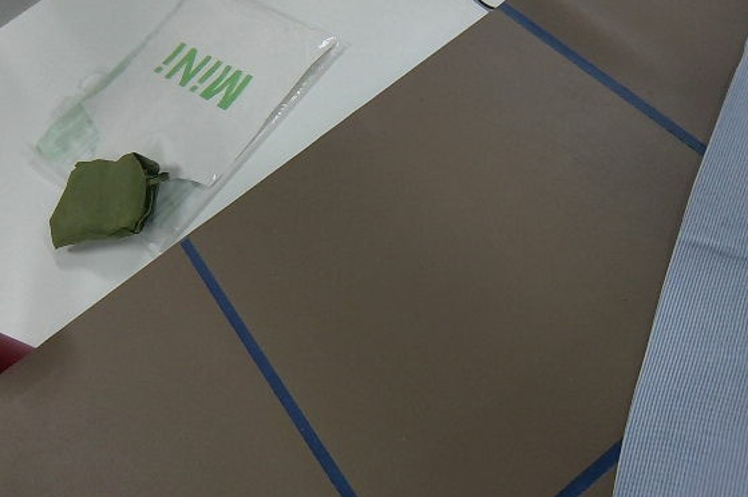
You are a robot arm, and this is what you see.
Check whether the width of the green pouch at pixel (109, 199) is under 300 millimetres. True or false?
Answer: True
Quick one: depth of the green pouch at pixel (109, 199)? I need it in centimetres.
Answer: About 72.6 centimetres
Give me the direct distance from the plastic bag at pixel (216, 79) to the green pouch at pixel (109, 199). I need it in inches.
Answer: About 8.8 inches
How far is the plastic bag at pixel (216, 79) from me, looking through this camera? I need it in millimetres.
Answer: About 833 millimetres
